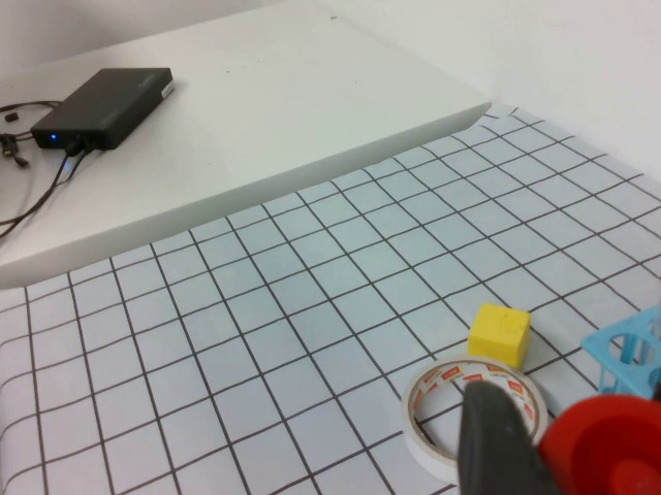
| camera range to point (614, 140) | 618 millimetres |
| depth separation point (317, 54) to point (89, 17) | 175 millimetres |
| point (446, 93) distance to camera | 775 millimetres |
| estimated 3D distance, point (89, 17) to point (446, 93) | 660 millimetres |
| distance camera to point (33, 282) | 599 millimetres |
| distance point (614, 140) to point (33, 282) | 578 millimetres |
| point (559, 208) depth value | 574 millimetres |
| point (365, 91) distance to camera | 796 millimetres |
